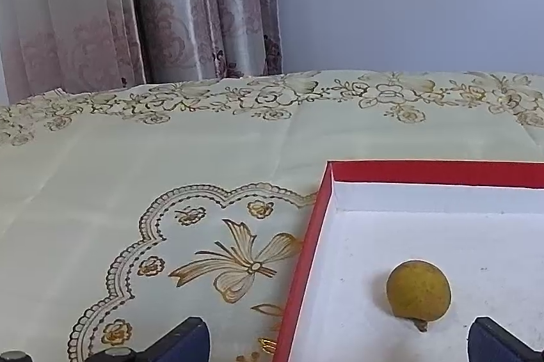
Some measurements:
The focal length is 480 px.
Prompt: To bring the small round yellow-brown fruit at pixel 419,290 to the shallow red box at pixel 536,172, is the motion to the right or to the left in the image?
Options: left | right
Response: right

Prompt: To get the small round yellow-brown fruit at pixel 419,290 onto the shallow red box at pixel 536,172, is the required image direction down or up?
Options: down | up
Response: up

Prompt: Is the small round yellow-brown fruit at pixel 419,290 less broad than 7cm?
Options: Yes | No
Response: Yes

